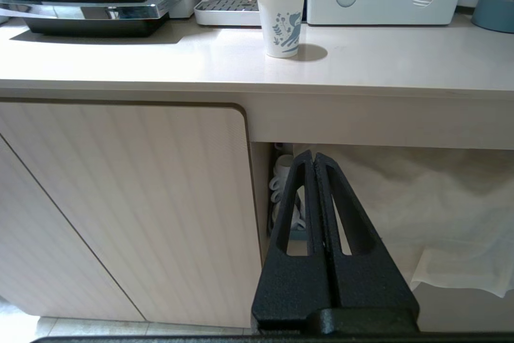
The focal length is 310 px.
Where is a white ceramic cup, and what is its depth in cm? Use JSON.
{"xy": [277, 32], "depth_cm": 45.5}
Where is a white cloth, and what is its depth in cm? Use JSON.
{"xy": [478, 212], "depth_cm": 70.4}
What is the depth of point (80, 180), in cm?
56.5
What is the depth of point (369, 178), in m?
0.735
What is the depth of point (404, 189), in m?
0.715
